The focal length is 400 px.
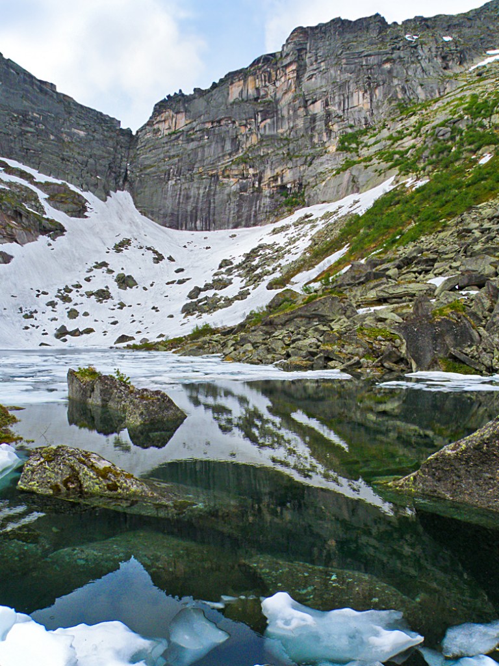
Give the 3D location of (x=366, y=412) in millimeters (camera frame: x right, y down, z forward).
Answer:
(2959, 2008, 9984)

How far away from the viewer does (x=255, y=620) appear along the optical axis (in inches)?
115

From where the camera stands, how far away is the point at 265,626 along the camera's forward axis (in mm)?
2873

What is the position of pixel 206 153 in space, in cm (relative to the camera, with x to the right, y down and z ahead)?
(-856, -3599, 7956)

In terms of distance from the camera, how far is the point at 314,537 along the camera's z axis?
4.14 metres

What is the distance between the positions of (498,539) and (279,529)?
89.3 inches

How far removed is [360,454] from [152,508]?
12.1 ft

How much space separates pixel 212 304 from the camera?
41344mm

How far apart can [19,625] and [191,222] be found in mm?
79483

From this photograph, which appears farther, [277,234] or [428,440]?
[277,234]

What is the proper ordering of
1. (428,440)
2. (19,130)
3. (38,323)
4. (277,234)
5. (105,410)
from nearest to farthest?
1. (428,440)
2. (105,410)
3. (38,323)
4. (277,234)
5. (19,130)

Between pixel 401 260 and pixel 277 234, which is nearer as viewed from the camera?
pixel 401 260

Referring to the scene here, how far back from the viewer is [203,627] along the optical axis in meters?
2.88

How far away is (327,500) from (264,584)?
6.25 feet

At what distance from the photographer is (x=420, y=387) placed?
43.5 ft

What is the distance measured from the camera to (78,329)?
45250 mm

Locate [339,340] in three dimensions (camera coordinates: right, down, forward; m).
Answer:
(4.49, 0.37, 19.73)

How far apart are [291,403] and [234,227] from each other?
6719 centimetres

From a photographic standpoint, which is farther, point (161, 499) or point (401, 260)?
point (401, 260)

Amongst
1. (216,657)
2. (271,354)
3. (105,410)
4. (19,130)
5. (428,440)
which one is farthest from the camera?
(19,130)

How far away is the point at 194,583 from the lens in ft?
11.1

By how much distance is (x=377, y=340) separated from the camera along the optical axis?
18484 mm

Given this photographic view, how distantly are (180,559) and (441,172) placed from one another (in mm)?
42373
